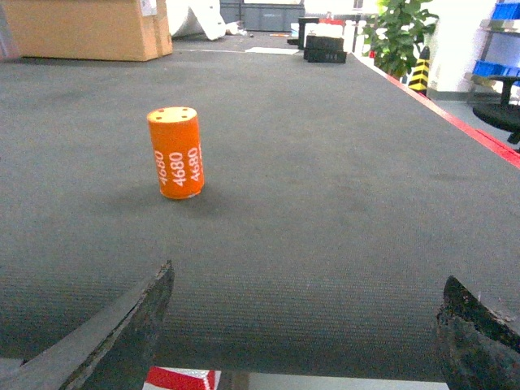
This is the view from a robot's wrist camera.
- What's the real length of the orange cap at (176, 151), longest dimension? Answer in centimetres.
- 9.0 centimetres
- Jaw opening for the orange cap at (176, 151)? Answer in centimetres.
- 4.4 centimetres
- The red strip at (463, 125) or the orange cap at (176, 151), which one's closer?
- the orange cap
